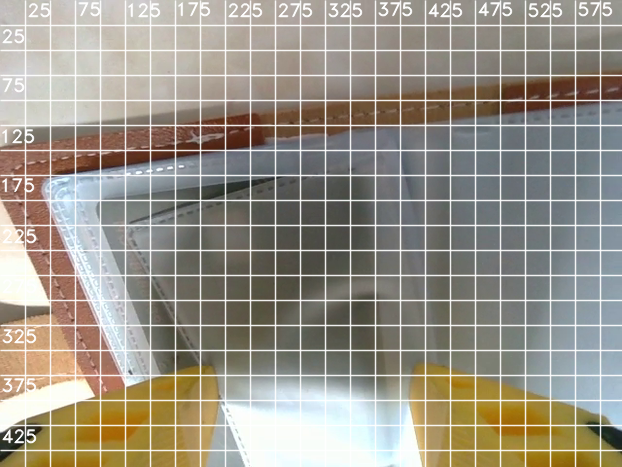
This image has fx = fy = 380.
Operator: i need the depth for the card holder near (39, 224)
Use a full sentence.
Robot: The z-distance from the camera to the card holder near (39, 224) is 0.083 meters.
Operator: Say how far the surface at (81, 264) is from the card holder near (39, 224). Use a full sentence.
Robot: The direct distance between the surface at (81, 264) and the card holder near (39, 224) works out to 0.012 meters.
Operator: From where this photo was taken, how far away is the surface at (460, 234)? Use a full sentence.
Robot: The estimated depth of the surface at (460, 234) from the camera is 0.083 meters.
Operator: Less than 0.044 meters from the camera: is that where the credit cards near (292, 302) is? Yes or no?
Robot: no
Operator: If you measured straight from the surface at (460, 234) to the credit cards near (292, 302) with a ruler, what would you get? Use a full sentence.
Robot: From the surface at (460, 234) to the credit cards near (292, 302) it is 0.040 meters.
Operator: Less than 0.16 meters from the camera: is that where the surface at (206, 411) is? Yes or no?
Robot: yes
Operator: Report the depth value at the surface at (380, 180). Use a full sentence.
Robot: In this image, the depth of the surface at (380, 180) is roughly 0.077 meters.
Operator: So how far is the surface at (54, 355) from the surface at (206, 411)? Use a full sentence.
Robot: From the surface at (54, 355) to the surface at (206, 411) it is 0.046 meters.
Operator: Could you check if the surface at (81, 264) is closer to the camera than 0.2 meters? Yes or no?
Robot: yes
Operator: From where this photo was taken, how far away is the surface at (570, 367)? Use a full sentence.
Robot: The surface at (570, 367) has a depth from the camera of 0.098 meters.
